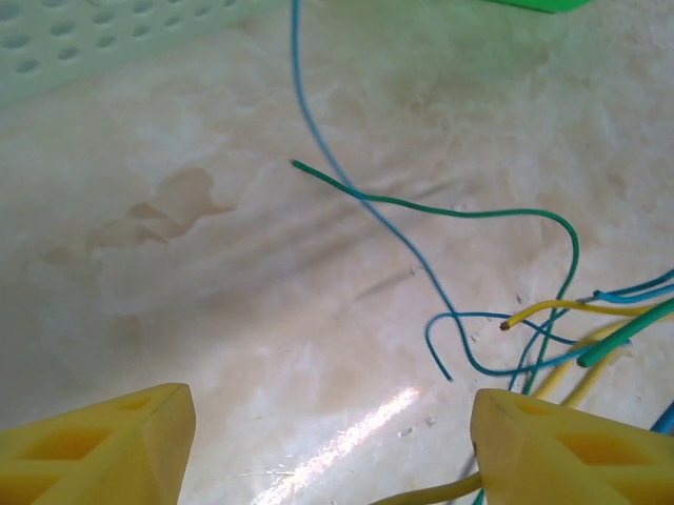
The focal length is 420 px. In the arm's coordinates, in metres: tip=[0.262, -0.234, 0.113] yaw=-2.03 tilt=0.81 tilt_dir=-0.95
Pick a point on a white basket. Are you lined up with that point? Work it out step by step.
White basket: at (55, 41)
Going straight down, the gripper lands at: (232, 381)
Gap right in the image ≈ -0.079 m
Gap up in the image ≈ 0.118 m
Image right, in the arm's axes = (cos(yaw), sin(yaw)) = (cos(-2.03), sin(-2.03)) = (-0.443, -0.896)
Image up, in the arm's axes = (-sin(yaw), cos(yaw)) = (0.896, -0.443)
Move = gap right × image right + gap up × image up = -0.079 × (-0.443, -0.896) + 0.118 × (0.896, -0.443) = (0.141, 0.019) m
Goal = tip + move = (0.262, -0.234) + (0.141, 0.019) = (0.403, -0.215) m
Distance to move = √(0.141² + 0.019²) = 0.142 m
Lined up (within 0.02 m)? 0.142 ≥ 0.02, so no
